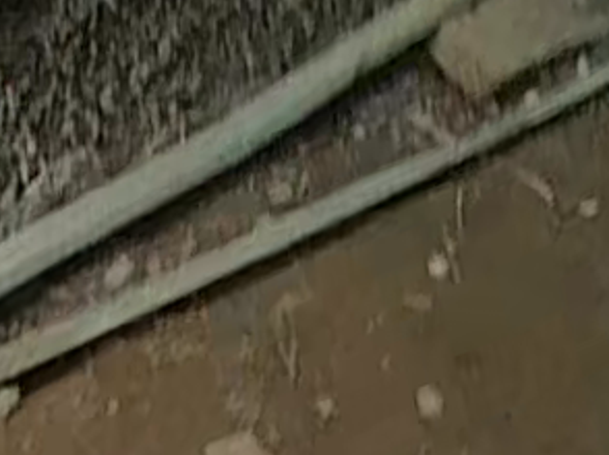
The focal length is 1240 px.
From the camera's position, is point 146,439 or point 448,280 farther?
point 448,280

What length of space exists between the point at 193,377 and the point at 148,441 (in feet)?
0.206

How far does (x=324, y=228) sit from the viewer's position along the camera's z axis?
0.940m

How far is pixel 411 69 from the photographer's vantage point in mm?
1096

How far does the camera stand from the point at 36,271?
32.81 inches

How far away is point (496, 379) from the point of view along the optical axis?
87.4cm

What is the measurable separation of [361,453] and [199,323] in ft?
0.470

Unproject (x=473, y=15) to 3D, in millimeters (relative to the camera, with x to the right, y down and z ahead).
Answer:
(155, -195, 1141)

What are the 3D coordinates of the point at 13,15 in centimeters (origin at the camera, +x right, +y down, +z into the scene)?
(-18.4, -13.4, 77.2)

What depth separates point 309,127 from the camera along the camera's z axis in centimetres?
99.2

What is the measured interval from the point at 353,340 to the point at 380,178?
0.510 ft

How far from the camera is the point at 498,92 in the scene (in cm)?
112.0

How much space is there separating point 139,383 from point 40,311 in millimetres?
83

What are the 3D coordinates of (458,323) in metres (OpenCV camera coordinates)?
(0.111, 0.069, 0.907)

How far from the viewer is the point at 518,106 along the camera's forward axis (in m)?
1.129

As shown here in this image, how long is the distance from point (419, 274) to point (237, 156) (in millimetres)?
163

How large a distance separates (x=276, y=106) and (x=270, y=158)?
0.046 m

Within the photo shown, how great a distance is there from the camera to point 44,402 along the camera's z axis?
0.786 metres

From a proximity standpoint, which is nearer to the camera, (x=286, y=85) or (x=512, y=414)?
(x=512, y=414)

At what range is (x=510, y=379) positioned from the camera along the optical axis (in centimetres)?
87.5

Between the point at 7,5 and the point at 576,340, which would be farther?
the point at 576,340

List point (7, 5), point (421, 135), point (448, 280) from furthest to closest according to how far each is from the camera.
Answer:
point (421, 135)
point (448, 280)
point (7, 5)

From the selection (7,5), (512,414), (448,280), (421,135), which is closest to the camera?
(7,5)
